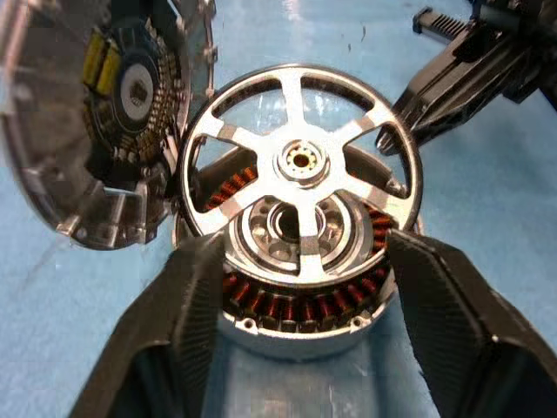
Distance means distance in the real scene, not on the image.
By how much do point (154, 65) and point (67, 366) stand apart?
114mm

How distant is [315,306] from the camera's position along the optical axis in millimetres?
112

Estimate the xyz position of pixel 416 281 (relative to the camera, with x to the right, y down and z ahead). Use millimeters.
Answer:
(35, 18, 87)

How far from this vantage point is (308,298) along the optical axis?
0.368 feet

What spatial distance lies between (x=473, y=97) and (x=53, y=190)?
0.157 meters

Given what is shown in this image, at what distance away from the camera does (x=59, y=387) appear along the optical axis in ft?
0.409

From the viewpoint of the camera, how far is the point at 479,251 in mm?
158

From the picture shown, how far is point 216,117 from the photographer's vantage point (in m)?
0.122

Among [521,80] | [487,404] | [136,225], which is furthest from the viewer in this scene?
[521,80]

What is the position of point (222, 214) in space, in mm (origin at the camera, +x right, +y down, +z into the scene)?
(-18, 1, 113)

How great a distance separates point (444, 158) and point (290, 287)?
0.138 metres

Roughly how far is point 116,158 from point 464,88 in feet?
0.469

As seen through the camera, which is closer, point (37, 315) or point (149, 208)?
point (149, 208)

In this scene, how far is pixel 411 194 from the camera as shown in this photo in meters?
0.109

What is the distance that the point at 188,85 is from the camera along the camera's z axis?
120 mm

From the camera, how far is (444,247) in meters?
0.083

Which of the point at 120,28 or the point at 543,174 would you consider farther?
the point at 543,174

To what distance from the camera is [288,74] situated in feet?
0.377

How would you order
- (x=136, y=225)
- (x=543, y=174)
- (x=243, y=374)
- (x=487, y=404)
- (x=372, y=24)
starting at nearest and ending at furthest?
(x=487, y=404), (x=136, y=225), (x=243, y=374), (x=543, y=174), (x=372, y=24)

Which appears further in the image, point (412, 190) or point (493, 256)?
point (493, 256)

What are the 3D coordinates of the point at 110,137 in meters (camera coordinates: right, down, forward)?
(-0.045, -0.020, 0.092)

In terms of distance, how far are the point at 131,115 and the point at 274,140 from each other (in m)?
0.044

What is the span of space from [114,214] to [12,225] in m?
0.117
